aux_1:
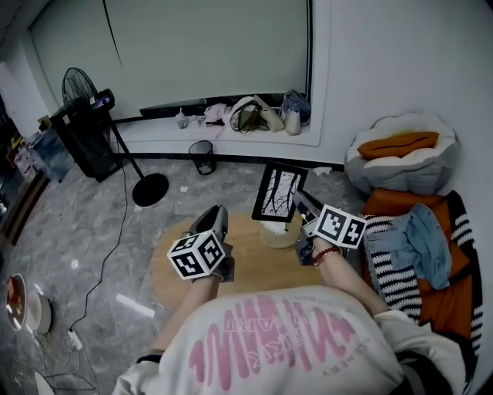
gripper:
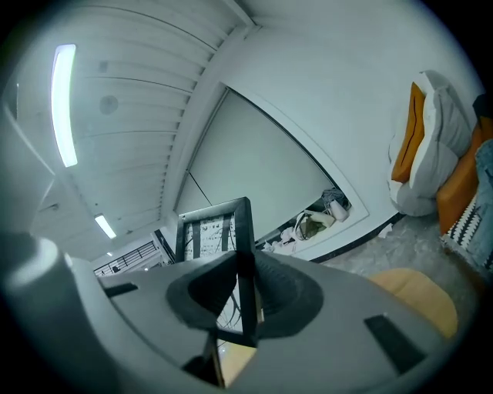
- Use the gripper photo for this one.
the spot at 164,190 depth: 272 cm
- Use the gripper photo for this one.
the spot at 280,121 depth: 101 cm
